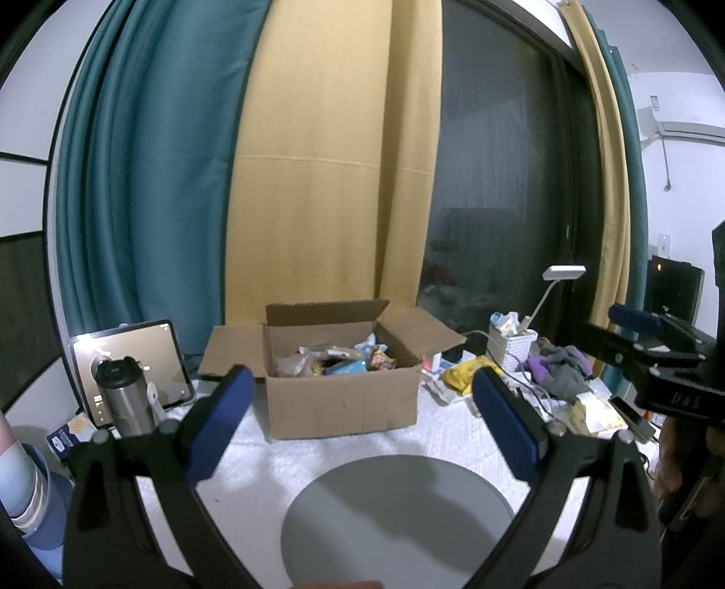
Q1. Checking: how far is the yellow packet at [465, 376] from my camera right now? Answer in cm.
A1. 55.6

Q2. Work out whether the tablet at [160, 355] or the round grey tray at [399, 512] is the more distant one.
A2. tablet

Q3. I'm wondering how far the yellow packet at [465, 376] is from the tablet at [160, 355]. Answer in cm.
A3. 63.4

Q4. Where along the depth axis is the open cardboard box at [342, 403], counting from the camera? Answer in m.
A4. 0.423

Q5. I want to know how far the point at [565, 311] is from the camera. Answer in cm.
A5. 100.6

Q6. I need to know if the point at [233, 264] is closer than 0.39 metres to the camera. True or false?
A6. False.

